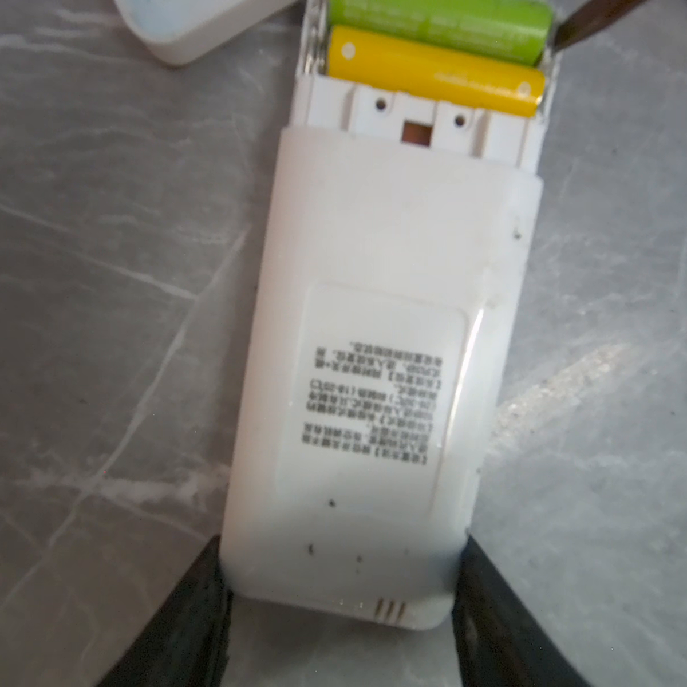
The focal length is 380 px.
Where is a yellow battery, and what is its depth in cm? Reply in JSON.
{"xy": [387, 63], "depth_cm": 7.5}
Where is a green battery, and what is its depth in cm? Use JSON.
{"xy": [501, 30], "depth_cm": 7.5}
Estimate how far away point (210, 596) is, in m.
0.073
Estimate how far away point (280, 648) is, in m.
0.101
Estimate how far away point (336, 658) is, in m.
0.101
